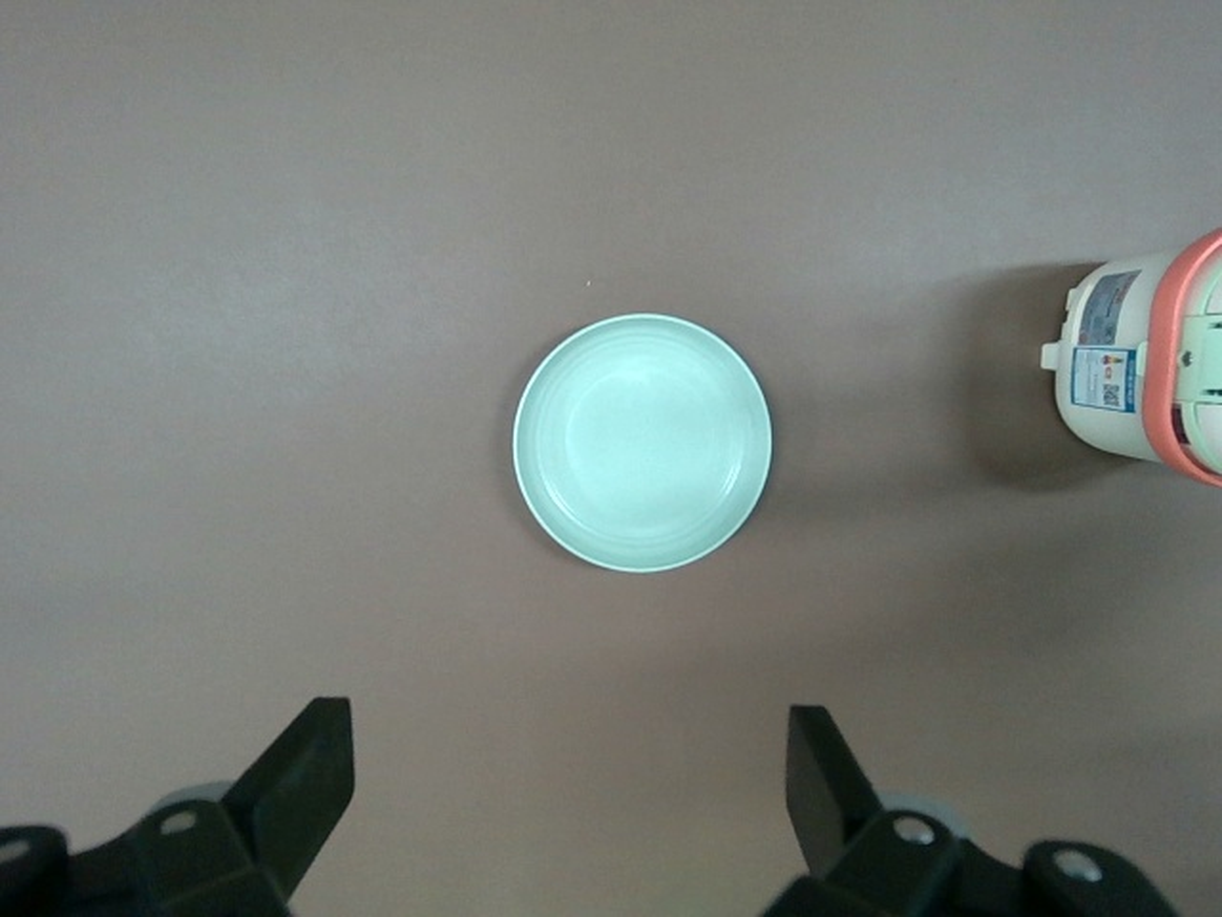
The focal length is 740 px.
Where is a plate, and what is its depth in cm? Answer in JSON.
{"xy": [644, 446], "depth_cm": 55.7}
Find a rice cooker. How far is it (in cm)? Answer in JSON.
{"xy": [1146, 365], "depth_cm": 43.9}
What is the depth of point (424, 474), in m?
0.56
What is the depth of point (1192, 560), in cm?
57.1
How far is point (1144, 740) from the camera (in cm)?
59.7
